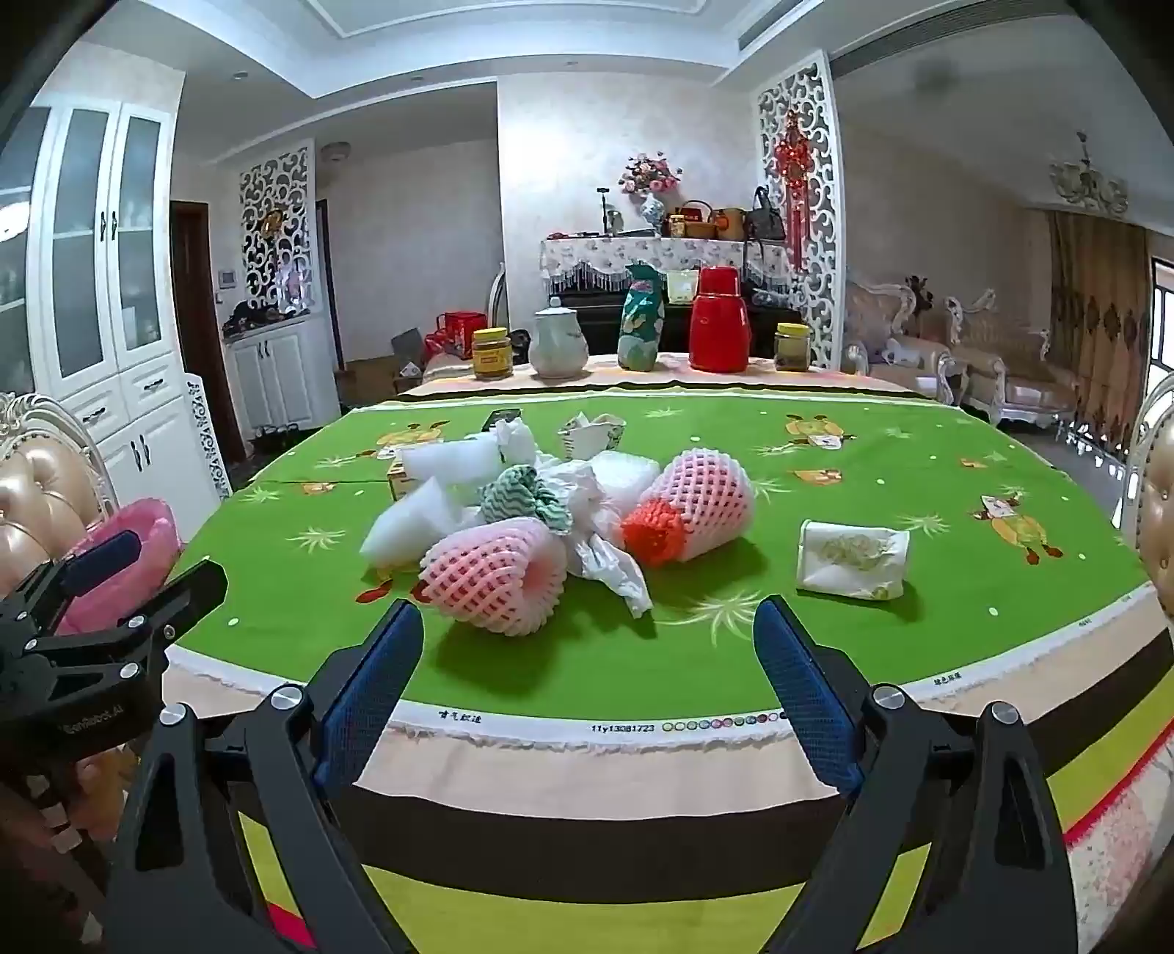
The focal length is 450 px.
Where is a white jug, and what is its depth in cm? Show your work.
Position in the image: (560, 346)
Opposite edges: (534, 337), (584, 337)
Apparent size = 584 − 534 = 50 px
True size ≈ 10.3 cm
Depth = focal length × true size ÷ apparent size = 450 × 10.3 ÷ 50 = 92.7 cm
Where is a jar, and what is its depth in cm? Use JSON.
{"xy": [792, 339], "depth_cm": 91.4}
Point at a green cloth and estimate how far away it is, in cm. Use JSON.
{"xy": [633, 657], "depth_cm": 26.1}
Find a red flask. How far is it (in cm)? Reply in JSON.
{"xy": [719, 326], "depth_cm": 90.7}
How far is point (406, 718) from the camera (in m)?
0.215
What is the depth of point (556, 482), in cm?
32.7
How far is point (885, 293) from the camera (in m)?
2.722
